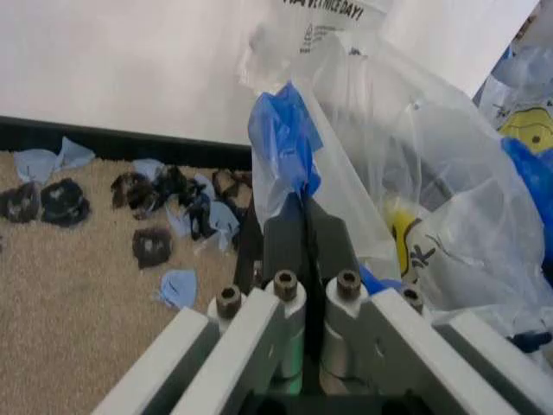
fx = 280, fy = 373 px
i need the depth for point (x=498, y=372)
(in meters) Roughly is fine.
Approximately 0.06 m.
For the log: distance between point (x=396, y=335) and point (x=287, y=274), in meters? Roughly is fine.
About 0.03 m apart.
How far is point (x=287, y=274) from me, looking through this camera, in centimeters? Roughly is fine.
It's 9 cm away.
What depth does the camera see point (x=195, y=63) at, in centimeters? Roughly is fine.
That's 46 cm.
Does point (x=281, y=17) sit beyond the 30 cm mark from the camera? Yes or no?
Yes.
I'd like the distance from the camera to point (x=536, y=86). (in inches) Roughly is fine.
Maybe 29 in.
